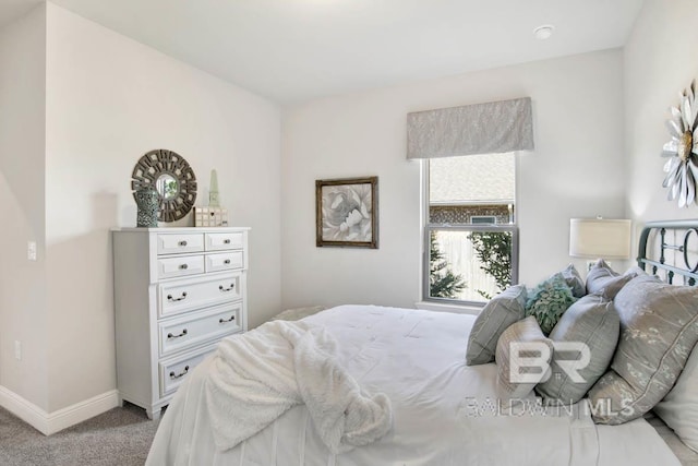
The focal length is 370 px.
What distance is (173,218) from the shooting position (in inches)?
120

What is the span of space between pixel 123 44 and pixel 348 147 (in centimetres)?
208

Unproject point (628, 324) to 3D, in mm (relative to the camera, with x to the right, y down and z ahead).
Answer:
(936, 307, 1240)

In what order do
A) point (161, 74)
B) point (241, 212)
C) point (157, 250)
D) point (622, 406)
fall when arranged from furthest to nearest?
point (241, 212), point (161, 74), point (157, 250), point (622, 406)

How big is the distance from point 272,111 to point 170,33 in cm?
153

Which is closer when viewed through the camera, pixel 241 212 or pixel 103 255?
pixel 103 255

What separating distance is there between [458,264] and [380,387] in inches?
92.5

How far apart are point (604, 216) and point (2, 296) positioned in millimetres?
4560

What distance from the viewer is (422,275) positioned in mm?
3639

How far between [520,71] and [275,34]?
2069 mm

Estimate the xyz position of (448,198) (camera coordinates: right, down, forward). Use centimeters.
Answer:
(96, -34, 356)

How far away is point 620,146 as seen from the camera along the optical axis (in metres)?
2.88

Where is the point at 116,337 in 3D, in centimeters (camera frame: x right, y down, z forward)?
(-166, 75, 265)

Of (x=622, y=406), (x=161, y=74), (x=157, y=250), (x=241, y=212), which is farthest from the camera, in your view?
(x=241, y=212)

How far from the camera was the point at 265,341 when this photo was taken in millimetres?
1754

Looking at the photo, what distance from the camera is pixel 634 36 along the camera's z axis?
2.57 m

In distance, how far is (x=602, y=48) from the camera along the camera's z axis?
2879 millimetres

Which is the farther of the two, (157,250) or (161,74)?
(161,74)

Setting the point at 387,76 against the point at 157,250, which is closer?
the point at 157,250

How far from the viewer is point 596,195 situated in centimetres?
296

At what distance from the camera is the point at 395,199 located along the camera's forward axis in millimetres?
3682

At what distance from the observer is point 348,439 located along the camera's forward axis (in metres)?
1.21

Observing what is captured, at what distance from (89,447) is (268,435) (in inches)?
60.2
